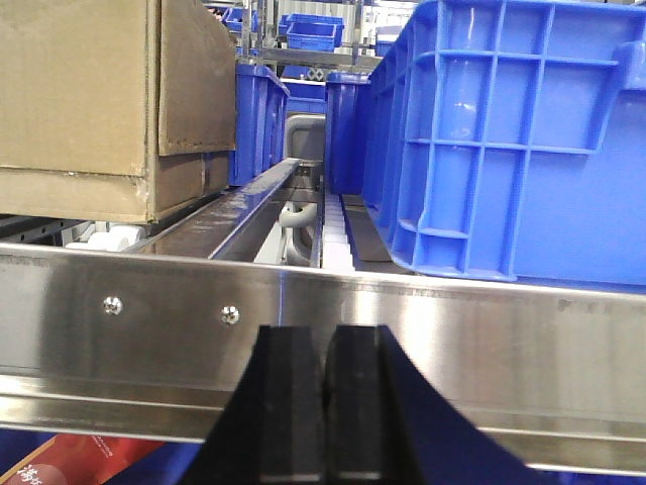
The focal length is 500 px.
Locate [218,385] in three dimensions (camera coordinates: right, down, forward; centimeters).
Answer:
(-5.2, 7.9, 25.1)

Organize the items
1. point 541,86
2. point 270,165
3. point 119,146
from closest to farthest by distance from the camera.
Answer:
point 541,86
point 119,146
point 270,165

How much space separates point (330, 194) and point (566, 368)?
467 mm

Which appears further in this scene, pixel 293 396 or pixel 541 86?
pixel 541 86

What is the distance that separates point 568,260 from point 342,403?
0.250 metres

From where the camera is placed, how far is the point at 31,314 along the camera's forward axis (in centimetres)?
23.0

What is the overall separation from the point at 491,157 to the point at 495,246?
52 mm

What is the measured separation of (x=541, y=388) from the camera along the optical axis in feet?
0.784

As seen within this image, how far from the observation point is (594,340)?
0.778 ft

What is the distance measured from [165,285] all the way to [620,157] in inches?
10.02

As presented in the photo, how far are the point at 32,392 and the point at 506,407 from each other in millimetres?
225

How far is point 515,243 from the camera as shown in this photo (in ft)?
0.947

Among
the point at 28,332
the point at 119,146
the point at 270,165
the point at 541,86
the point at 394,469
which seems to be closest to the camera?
the point at 394,469

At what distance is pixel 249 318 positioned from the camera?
0.249 meters

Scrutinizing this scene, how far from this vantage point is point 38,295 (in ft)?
0.748

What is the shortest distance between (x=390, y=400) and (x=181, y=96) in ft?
1.185

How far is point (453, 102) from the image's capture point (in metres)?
0.279

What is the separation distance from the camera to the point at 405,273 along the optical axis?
1.031 ft

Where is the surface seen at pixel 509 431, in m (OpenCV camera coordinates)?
(0.092, 0.102, 0.251)

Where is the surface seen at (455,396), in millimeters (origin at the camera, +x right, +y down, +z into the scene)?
(66, 85, 252)

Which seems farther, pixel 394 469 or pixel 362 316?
pixel 362 316

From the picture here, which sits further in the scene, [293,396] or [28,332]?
[28,332]

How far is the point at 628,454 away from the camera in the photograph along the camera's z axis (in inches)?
10.17
